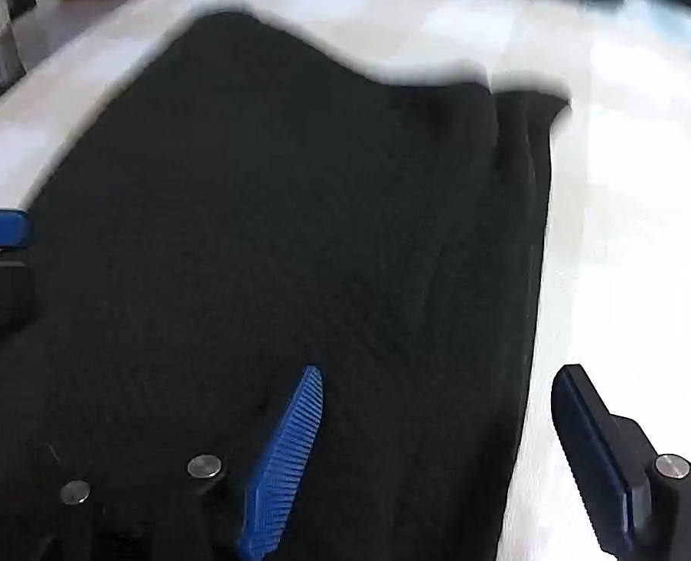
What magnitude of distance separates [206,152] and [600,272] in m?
0.194

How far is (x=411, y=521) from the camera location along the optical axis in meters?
0.112

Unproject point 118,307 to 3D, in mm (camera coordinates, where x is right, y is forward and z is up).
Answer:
(-83, 158, -10)

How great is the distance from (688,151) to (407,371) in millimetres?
285

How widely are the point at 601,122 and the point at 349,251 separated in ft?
0.762

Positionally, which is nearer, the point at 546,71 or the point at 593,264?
the point at 593,264

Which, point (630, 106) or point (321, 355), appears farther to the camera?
point (630, 106)

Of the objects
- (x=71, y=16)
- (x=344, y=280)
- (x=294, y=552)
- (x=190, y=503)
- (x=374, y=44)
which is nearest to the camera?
(x=190, y=503)

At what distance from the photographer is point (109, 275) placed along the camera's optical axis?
16.6cm

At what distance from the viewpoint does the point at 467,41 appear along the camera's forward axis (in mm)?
351

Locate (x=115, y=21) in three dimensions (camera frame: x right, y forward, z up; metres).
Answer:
(-0.275, 0.428, 0.281)

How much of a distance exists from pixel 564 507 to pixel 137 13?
57.5 centimetres

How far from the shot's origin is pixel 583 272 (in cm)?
20.4

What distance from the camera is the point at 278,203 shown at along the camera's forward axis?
0.183 m

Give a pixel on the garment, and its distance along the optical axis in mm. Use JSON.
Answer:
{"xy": [276, 221], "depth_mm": 178}

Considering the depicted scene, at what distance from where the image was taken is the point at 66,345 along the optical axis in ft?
0.482

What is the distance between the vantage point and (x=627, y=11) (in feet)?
2.259

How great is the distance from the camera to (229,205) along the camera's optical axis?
185 mm
